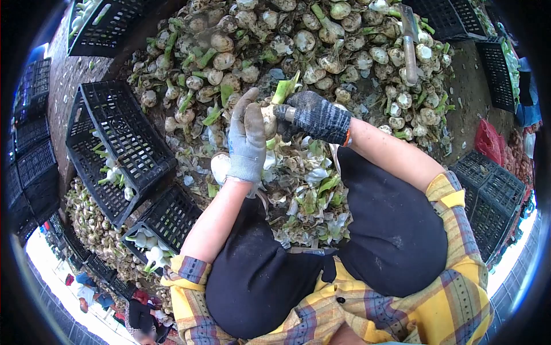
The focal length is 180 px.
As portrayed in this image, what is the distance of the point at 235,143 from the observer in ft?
0.864

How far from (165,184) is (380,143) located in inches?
27.36

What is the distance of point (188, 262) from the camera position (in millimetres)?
205

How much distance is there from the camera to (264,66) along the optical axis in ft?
1.406

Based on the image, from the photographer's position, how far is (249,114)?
241mm

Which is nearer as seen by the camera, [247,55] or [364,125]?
[364,125]

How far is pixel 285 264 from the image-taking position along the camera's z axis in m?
0.246

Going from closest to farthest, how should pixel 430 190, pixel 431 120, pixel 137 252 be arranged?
1. pixel 430 190
2. pixel 431 120
3. pixel 137 252

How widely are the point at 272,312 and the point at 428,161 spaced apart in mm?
305

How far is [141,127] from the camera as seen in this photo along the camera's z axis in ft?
1.544

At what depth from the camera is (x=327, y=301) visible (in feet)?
0.600

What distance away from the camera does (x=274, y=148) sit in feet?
1.454

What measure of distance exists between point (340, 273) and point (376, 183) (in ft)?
0.660

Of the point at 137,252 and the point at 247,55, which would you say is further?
the point at 137,252

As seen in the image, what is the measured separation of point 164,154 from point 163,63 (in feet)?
0.987

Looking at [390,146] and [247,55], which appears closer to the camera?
[390,146]

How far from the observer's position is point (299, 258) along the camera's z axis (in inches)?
12.56

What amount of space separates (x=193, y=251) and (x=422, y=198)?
13.04 inches

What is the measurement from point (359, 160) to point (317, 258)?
249 millimetres

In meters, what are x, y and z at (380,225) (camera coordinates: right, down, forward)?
(0.127, 0.067, 0.183)

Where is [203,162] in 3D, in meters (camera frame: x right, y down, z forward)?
(-0.240, -0.026, 0.545)

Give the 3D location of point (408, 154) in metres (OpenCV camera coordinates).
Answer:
(0.196, -0.024, 0.210)

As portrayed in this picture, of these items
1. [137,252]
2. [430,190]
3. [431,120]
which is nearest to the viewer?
[430,190]
